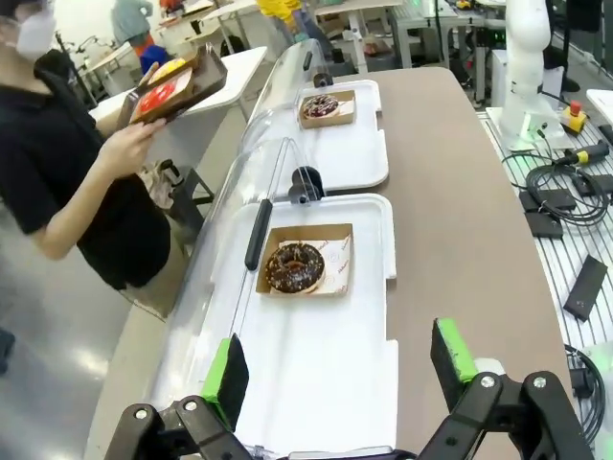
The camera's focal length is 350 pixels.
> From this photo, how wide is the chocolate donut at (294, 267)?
9.3 centimetres or so.
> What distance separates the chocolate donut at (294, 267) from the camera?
Approximately 53.8 centimetres.
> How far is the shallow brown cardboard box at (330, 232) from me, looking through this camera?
About 58.0 centimetres from the camera.
